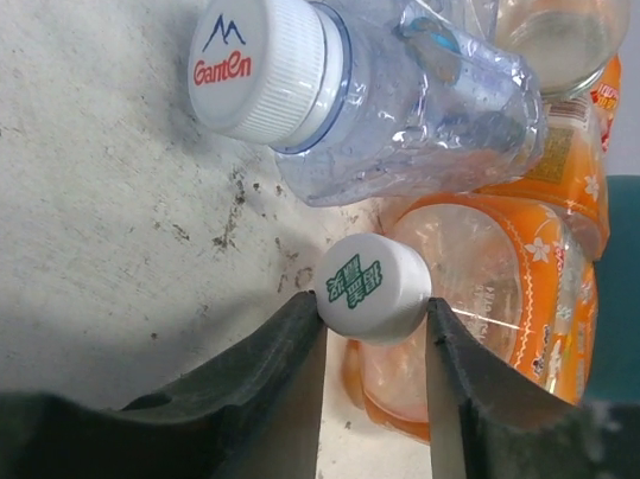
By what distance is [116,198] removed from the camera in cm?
11.5

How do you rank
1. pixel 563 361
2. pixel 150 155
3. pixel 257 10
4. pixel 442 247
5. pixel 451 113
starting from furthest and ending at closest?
pixel 563 361
pixel 442 247
pixel 451 113
pixel 150 155
pixel 257 10

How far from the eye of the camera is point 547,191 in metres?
0.25

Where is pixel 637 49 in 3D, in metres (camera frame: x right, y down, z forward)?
(0.349, -0.211, 0.524)

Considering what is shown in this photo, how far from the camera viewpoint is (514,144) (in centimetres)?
17.6

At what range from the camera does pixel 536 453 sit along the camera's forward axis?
3.2cm

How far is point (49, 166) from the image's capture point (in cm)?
10.3

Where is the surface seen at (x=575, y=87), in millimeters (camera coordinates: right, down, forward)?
(123, -74, 234)

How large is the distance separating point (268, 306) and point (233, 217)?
0.105 ft

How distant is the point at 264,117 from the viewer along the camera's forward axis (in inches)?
3.98

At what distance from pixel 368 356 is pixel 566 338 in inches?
4.74

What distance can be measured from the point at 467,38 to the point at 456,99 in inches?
0.63

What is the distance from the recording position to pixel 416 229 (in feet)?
0.58

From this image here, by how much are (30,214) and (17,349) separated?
0.084 ft

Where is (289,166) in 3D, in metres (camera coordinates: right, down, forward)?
(-0.007, -0.017, 0.122)

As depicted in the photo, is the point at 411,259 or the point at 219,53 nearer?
the point at 219,53

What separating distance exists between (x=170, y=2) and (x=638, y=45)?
576 millimetres

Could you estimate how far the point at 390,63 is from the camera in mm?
112

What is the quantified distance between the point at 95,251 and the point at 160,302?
2.1cm

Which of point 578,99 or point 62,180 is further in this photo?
point 578,99

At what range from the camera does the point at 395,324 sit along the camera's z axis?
129 mm

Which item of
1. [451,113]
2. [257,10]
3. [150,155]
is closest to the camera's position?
[257,10]

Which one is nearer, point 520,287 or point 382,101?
point 382,101
